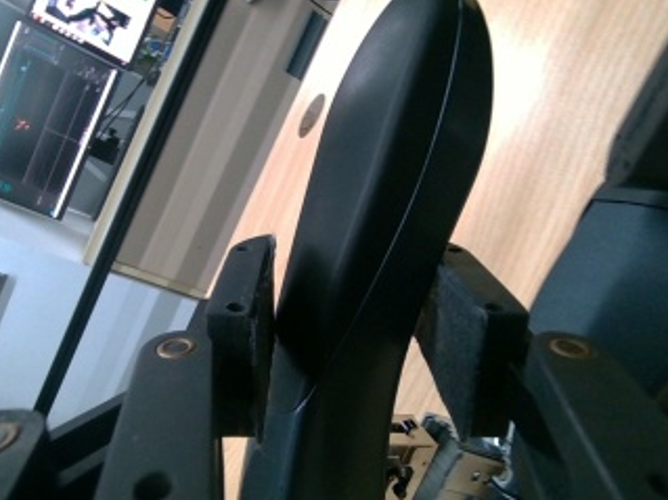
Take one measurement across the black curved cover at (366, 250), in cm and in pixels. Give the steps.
Actual span ≈ 2.8 cm
Edge pixels: (298, 232), (434, 268)
Apparent span = √((434 − 298)² + (268 − 232)²) = 141 px
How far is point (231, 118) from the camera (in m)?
1.52
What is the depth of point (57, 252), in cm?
136.9
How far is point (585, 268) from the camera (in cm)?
14.5
